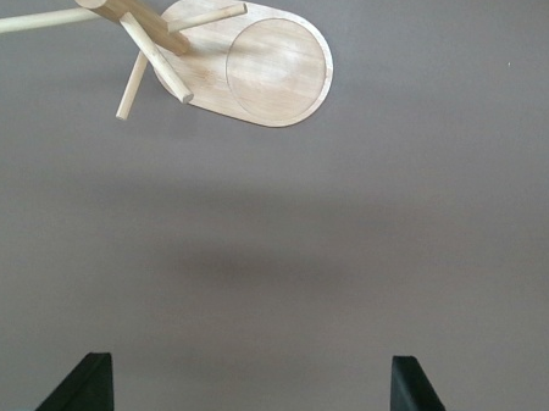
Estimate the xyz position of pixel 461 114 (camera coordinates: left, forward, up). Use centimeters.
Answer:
(-23.1, 57.3, 11.3)

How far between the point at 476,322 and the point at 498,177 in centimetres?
19.8

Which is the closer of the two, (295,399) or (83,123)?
(83,123)

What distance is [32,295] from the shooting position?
61.7cm

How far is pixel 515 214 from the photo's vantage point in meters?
0.60

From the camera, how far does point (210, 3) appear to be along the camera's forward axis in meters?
0.53

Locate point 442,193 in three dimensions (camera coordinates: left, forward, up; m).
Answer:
(-0.213, 0.595, 0.016)

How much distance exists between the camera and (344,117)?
57.2 centimetres

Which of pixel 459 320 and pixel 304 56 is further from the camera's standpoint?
pixel 459 320

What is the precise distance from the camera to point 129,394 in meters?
0.65

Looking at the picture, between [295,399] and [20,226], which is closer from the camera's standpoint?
[20,226]

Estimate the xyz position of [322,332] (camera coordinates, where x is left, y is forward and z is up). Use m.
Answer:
(-0.064, 0.635, -0.168)

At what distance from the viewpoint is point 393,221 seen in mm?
602

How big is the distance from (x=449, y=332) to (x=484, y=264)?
0.10 metres

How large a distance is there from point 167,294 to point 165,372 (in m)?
0.11

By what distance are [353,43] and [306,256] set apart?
270 mm

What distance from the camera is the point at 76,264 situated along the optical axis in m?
0.61

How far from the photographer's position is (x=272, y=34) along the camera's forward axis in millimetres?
541

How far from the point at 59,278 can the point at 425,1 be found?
1.863ft

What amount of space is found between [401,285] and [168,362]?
325 mm

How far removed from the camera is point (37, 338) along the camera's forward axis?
2.069ft

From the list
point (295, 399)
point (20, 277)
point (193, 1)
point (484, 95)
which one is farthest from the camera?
point (295, 399)

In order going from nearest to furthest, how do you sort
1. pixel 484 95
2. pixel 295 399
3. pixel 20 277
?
pixel 484 95 < pixel 20 277 < pixel 295 399
